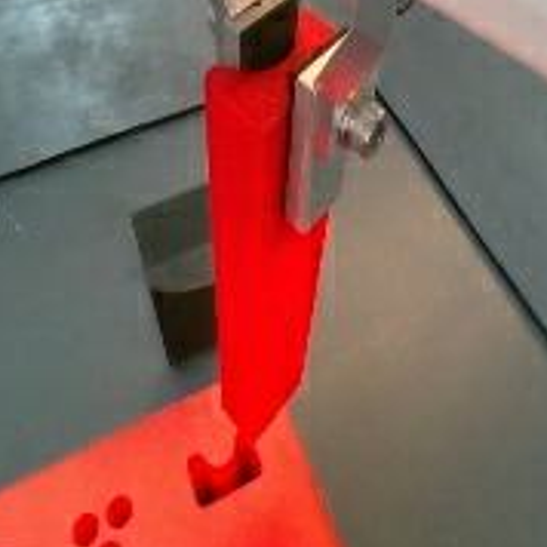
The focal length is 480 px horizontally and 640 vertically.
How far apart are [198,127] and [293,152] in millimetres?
417

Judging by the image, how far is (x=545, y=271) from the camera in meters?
0.398

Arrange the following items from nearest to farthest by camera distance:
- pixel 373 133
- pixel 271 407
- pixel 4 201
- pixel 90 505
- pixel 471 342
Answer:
pixel 373 133 < pixel 271 407 < pixel 90 505 < pixel 471 342 < pixel 4 201

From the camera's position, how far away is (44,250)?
0.442 metres

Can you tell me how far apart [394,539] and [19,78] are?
0.470m

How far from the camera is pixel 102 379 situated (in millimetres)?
377

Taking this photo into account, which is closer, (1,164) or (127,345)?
(127,345)

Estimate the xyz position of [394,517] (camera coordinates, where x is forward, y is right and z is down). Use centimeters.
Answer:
(32.6, 8.1, 12.3)

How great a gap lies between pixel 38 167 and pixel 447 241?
41.6cm

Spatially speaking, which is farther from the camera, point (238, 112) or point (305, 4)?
point (305, 4)

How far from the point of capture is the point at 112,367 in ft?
1.252

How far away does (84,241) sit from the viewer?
44.7 cm

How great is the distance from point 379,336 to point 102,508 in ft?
0.752

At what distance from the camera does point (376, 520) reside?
1.066 feet

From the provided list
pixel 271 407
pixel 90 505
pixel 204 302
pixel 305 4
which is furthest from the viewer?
pixel 305 4

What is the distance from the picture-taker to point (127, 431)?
302mm

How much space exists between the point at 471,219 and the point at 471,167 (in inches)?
1.48

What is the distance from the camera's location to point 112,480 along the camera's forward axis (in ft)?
0.941

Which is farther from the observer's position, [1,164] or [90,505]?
[1,164]

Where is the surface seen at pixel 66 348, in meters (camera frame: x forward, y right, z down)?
(0.390, -0.172, 0.047)

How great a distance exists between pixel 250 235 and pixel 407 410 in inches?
10.06

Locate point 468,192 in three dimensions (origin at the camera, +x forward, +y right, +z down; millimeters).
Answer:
(456, 182, -57)

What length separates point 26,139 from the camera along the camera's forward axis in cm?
48.9
